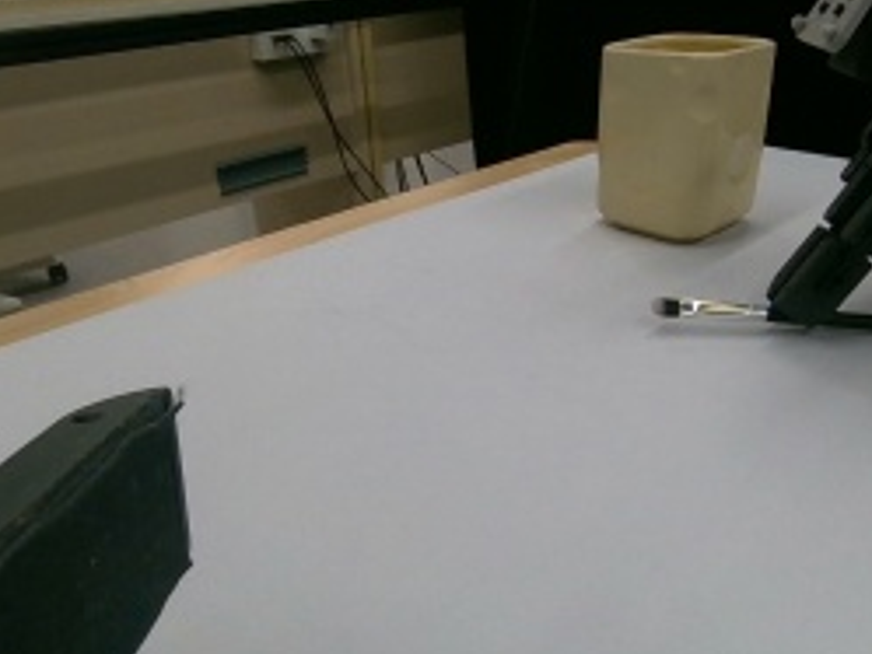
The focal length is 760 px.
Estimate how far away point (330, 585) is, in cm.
23.5
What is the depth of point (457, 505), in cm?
26.5
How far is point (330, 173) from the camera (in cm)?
169.6
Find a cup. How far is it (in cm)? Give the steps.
Pixel: (684, 82)
Edge pixels: (601, 131), (762, 141)
Size in pixels = √((762 - 601)² + (141 - 131)²) = 161 px
Real size ≈ 9.7 cm
Depth = focal length · real size / size in pixels = 760 · 9.7 / 161 = 45.8 cm
